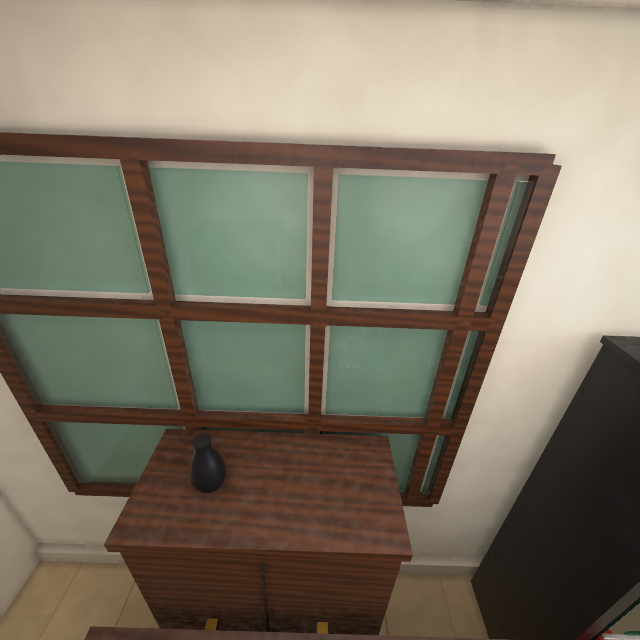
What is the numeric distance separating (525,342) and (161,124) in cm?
159.8

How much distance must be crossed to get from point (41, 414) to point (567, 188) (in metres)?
2.388

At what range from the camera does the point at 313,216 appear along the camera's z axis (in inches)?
42.82

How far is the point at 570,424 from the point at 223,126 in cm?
181.5

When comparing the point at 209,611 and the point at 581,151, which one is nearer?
the point at 581,151

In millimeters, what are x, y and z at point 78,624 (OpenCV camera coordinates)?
(-1490, 1879, 2018)

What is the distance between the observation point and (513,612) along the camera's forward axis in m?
1.796

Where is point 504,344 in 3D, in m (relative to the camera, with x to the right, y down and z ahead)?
(0.797, 0.106, 1.413)

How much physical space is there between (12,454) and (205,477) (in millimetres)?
1387

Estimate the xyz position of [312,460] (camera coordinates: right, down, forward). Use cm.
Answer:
(-3.4, 63.3, 147.4)

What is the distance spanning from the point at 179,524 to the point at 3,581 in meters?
1.877

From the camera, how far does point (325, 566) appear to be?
1.247m

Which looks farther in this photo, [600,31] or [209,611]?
[209,611]

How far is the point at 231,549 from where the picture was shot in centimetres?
115.5

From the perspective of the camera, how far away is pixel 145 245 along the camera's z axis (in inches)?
45.07

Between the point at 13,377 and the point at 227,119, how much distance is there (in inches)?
57.27

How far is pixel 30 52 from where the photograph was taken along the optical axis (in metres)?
0.938

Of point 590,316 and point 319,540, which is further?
point 590,316

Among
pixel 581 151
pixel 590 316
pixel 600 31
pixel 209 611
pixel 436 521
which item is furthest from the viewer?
pixel 436 521

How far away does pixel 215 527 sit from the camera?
1.213 meters

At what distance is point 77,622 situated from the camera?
6.647 feet

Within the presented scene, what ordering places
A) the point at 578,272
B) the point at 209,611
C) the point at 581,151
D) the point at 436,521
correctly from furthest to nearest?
the point at 436,521 > the point at 209,611 > the point at 578,272 > the point at 581,151

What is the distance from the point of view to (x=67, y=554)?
2252mm
